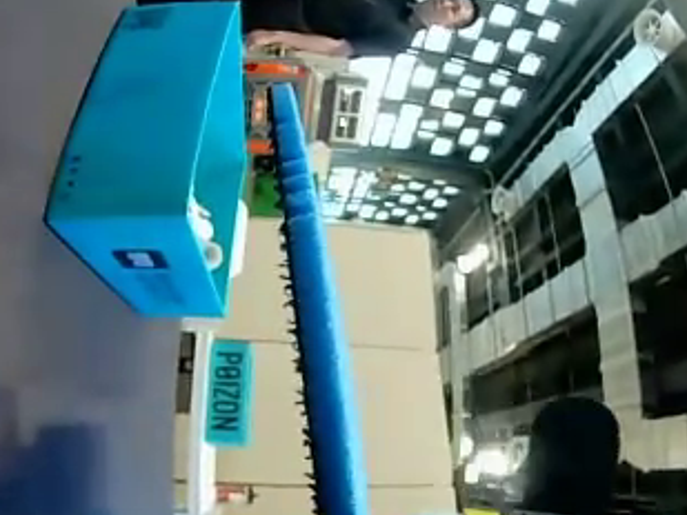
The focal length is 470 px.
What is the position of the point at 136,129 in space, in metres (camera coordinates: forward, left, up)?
(0.411, 0.194, 0.132)

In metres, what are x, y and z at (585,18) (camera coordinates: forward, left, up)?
(5.585, -3.347, 3.730)

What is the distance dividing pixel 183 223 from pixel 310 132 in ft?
11.409

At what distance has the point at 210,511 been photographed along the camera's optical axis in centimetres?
160.8

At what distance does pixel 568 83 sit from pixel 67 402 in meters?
7.708

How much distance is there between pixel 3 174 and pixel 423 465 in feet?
7.595

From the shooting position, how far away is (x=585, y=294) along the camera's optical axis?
18.732 ft

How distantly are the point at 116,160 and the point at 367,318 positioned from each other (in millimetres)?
2314

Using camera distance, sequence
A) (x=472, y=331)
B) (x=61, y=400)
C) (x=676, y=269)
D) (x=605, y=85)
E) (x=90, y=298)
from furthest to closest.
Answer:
1. (x=472, y=331)
2. (x=605, y=85)
3. (x=676, y=269)
4. (x=90, y=298)
5. (x=61, y=400)

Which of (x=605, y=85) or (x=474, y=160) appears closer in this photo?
(x=605, y=85)

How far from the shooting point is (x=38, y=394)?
353mm

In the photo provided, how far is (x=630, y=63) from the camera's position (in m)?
5.286

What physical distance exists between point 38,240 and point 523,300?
721.8 centimetres

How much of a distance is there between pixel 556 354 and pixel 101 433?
21.883 ft

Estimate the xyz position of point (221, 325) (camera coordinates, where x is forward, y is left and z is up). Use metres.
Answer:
(2.464, 0.660, -0.348)

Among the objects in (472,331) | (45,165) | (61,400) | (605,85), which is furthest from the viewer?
(472,331)

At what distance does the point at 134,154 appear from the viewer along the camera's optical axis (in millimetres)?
401

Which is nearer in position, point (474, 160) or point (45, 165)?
point (45, 165)

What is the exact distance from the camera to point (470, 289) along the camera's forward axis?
8190mm

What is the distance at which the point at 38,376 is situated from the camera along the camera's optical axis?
35.6cm

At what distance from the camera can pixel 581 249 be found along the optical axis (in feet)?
20.139

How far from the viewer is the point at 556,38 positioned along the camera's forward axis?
19.625 ft

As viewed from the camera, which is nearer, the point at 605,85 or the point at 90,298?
the point at 90,298
